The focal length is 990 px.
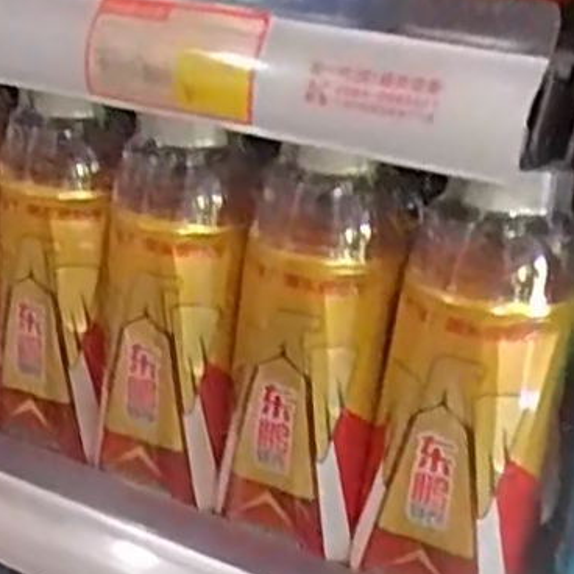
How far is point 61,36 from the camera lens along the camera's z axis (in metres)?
0.374

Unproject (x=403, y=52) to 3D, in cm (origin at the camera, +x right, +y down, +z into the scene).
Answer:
(3.6, -7.3, 31.4)

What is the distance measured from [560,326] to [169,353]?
16.4cm

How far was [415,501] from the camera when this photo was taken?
374 millimetres

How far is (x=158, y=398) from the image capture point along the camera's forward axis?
0.430 metres

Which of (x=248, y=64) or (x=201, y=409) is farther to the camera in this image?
(x=201, y=409)

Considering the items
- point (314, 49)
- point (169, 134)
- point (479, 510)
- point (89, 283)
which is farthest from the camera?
point (89, 283)

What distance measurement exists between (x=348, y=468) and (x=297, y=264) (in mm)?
87

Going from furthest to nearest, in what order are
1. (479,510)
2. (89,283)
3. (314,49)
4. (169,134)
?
(89,283) → (169,134) → (479,510) → (314,49)

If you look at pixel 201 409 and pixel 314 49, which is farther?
pixel 201 409

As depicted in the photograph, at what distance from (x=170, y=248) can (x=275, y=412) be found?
0.078 meters

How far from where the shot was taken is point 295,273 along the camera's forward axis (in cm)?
37.6

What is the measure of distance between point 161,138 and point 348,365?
11.8cm

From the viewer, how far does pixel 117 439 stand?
0.447 m

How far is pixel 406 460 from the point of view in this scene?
1.224 ft

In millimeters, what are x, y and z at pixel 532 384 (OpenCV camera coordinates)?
(88, 35, 354)

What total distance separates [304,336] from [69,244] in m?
0.125

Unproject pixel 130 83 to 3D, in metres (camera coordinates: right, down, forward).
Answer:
(-0.055, -0.072, 0.358)

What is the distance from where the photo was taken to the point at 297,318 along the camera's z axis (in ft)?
1.255

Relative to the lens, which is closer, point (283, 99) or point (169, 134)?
point (283, 99)

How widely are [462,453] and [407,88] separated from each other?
0.134 metres

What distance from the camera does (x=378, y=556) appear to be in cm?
39.2

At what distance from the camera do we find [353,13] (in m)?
0.348
